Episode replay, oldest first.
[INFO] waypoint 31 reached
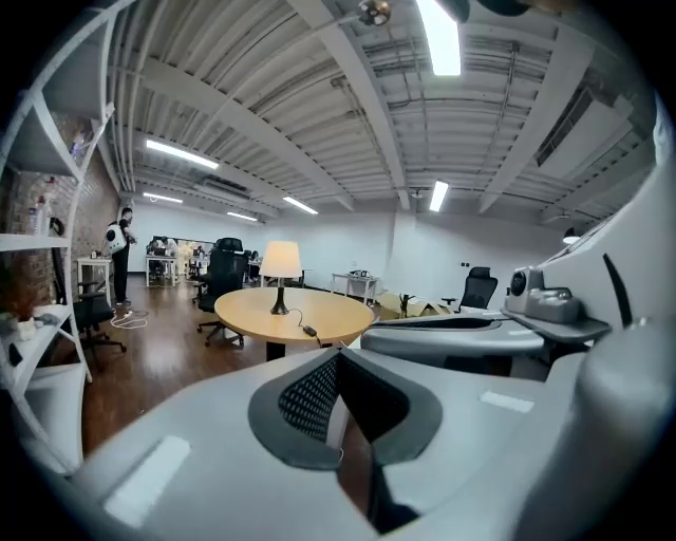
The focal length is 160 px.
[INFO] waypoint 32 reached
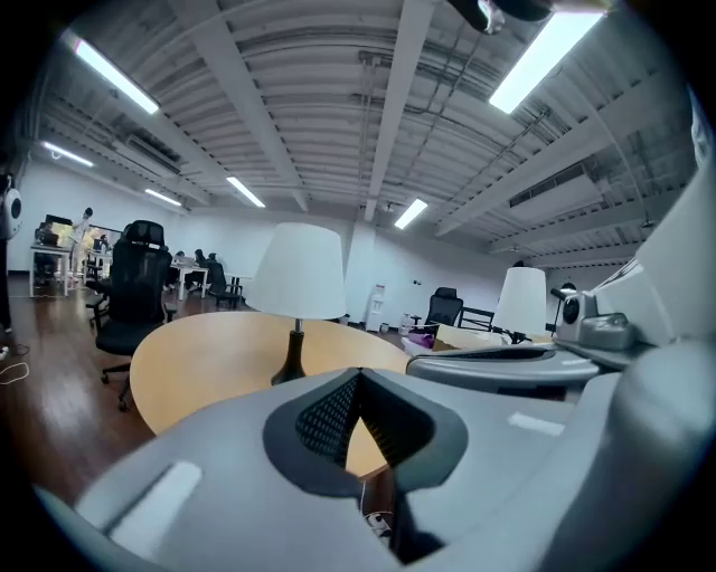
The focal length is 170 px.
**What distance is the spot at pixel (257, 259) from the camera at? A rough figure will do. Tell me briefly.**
4.1 metres.

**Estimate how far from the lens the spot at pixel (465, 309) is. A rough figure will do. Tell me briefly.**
Somewhere near 2.9 metres.

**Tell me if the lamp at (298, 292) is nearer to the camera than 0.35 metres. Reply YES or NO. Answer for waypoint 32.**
YES

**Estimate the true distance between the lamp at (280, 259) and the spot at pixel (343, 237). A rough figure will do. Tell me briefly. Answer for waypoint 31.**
I'd say 4.4 metres.

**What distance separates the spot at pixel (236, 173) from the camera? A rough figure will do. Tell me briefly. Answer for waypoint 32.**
2.9 metres or so.

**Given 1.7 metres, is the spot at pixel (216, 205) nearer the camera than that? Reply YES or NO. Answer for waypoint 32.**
NO

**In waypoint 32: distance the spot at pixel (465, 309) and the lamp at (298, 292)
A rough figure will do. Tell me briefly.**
Just about 3.4 metres.

